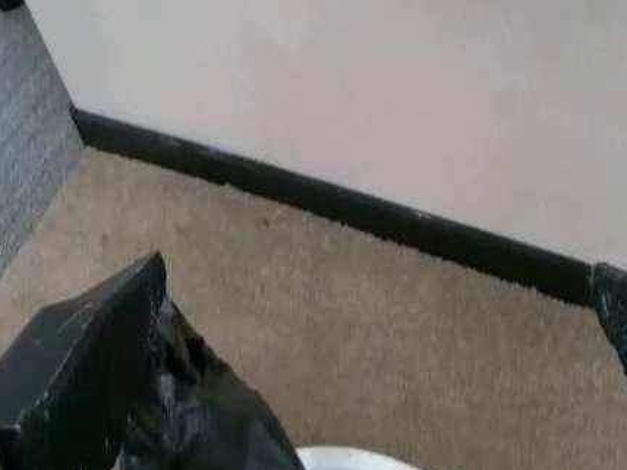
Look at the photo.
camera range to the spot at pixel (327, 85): 53.2 centimetres
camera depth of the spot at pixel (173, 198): 71.2 centimetres
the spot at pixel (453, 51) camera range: 44.5 centimetres
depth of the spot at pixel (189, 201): 70.7 centimetres
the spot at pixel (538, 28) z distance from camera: 40.0 centimetres
